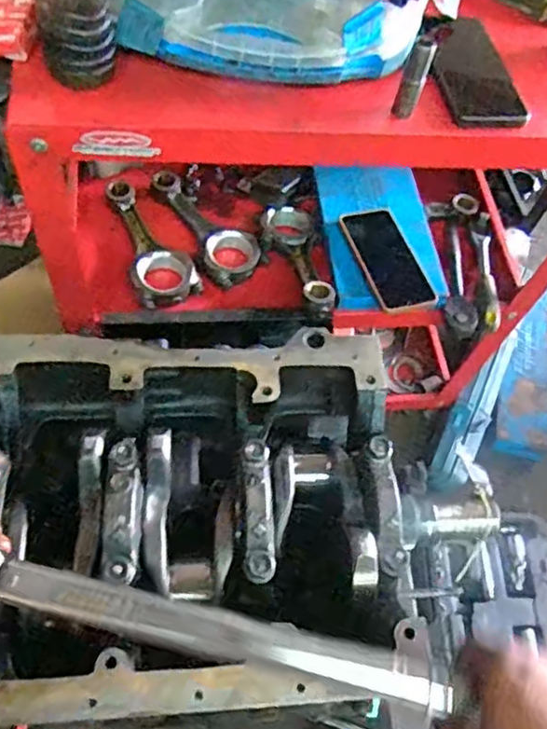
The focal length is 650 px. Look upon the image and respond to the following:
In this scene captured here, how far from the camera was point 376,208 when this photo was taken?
93.4 cm

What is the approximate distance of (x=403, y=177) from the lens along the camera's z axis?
99.2 centimetres

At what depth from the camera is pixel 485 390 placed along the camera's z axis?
1.202 m

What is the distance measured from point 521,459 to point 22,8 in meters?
1.078

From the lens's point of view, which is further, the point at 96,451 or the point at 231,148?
the point at 231,148

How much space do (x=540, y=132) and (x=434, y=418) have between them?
0.746 meters

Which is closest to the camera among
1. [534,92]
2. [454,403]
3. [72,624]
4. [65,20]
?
[72,624]

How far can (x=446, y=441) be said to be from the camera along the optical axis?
117.9 centimetres

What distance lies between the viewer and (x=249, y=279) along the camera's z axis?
91.3 centimetres

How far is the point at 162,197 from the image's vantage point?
95.1 centimetres

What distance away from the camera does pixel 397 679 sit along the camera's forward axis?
0.397m

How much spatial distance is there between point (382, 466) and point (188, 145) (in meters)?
0.335

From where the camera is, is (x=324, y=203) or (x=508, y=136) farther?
(x=324, y=203)

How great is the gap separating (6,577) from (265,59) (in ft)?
1.515

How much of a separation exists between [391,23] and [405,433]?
2.913 feet

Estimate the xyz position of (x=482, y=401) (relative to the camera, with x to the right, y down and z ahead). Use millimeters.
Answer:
(385, 68, 1201)

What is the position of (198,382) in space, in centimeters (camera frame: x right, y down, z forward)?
(-6.6, 1.6, 58.4)

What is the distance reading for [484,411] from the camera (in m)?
1.184

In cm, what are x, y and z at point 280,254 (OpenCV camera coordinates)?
(0.9, -15.5, 92.9)

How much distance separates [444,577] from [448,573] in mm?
16

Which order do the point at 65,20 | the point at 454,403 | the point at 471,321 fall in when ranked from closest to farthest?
the point at 65,20 < the point at 471,321 < the point at 454,403

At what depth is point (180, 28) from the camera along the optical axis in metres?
0.563

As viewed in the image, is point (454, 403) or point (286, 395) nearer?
point (286, 395)
